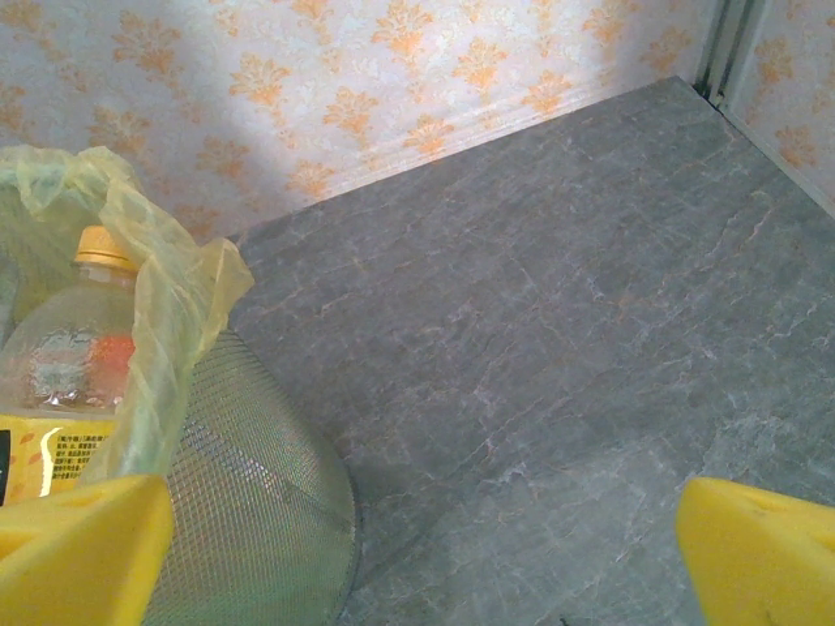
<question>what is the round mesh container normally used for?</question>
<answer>it's normally used for holding trash.</answer>
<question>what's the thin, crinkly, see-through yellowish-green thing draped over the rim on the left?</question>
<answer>it's a plastic bag being used as a liner.</answer>
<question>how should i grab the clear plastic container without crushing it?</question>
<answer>grip it gently around the neck just below the cap, since the thin plastic sides can dent easily.</answer>
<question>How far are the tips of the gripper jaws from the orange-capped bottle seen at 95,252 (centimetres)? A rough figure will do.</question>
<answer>21</answer>
